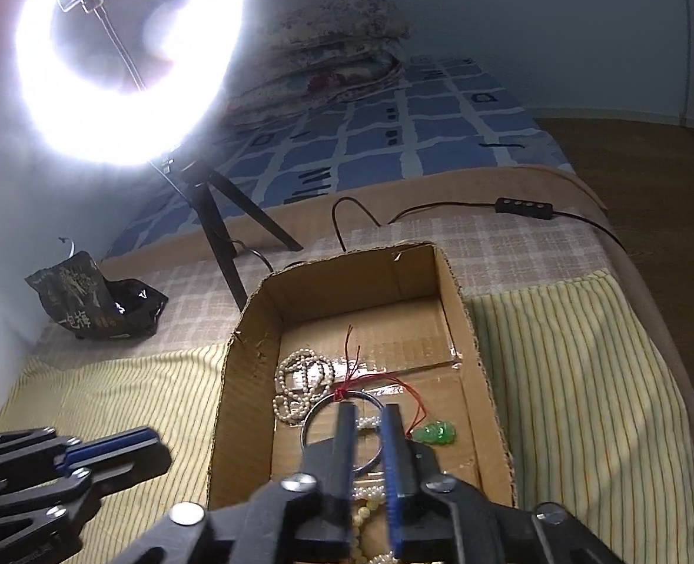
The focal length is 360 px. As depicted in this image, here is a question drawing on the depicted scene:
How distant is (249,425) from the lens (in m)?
0.255

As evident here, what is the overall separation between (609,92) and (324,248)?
5.485 ft

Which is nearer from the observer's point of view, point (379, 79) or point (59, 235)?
point (59, 235)

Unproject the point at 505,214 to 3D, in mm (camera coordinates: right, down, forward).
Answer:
(186, -84, 396)

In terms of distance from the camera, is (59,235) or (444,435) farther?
(59,235)

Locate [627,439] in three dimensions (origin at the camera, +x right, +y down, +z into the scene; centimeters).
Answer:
(19.7, 10.5, 17.9)

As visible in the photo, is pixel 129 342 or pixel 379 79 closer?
pixel 129 342

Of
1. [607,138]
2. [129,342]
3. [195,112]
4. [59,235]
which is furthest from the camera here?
[607,138]

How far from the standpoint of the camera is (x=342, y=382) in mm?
289

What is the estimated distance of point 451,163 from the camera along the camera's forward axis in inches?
21.56

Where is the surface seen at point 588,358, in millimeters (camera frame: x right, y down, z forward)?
(189, 55, 233)

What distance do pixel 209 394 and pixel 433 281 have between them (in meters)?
0.240

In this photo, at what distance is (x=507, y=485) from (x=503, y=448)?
0.067 ft

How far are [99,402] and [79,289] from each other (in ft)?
0.508

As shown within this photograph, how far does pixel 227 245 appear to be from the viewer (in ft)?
1.295

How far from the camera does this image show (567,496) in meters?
0.174

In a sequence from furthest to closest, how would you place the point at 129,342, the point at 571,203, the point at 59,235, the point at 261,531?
the point at 59,235 > the point at 129,342 > the point at 571,203 > the point at 261,531

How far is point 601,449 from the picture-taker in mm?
185

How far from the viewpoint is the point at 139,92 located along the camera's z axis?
0.914 feet

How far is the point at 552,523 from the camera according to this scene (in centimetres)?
5.5

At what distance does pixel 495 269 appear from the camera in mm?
339

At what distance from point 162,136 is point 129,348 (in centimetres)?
28.3

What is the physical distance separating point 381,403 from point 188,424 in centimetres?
19.1
